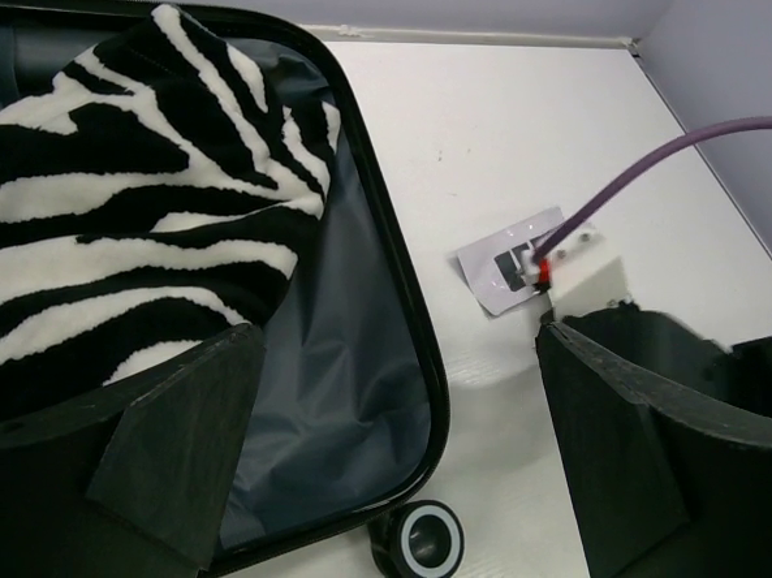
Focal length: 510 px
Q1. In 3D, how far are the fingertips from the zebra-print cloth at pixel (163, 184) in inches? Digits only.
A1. 10.6

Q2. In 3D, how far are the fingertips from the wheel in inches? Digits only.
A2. 10.2

